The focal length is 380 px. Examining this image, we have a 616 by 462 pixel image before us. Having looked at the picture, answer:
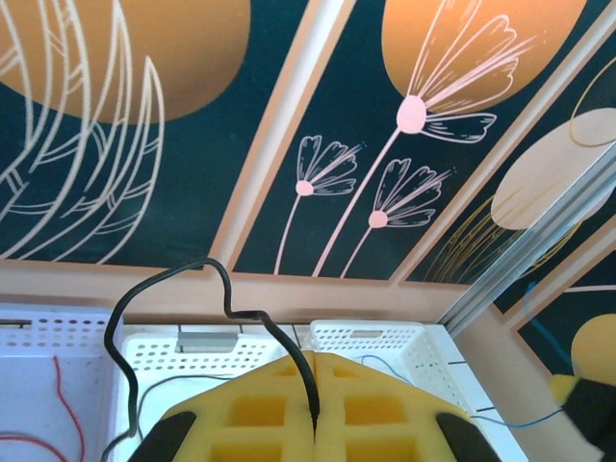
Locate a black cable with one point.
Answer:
[228, 298]

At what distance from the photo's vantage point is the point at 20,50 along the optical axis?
0.299 metres

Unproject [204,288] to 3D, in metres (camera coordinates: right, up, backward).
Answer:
(-0.150, -0.081, -0.561)

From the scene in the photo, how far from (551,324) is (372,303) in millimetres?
348

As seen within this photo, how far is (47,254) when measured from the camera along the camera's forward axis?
1.433ft

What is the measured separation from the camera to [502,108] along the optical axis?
50.6 cm

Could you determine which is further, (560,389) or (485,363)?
(485,363)

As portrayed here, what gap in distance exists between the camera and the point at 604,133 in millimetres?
615

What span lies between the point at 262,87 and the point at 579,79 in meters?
0.442

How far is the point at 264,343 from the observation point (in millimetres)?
530

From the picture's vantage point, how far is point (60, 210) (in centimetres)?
40.4

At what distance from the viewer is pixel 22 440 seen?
1.304ft

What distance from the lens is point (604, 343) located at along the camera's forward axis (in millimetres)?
655

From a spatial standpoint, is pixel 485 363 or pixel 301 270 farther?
pixel 485 363

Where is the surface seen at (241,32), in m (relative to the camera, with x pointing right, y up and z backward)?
(-0.059, 0.181, -0.341)

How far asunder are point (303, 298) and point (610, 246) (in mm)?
546

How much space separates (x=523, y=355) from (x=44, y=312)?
83.0 centimetres

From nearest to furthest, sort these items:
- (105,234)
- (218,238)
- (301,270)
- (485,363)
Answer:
(105,234) → (218,238) → (301,270) → (485,363)
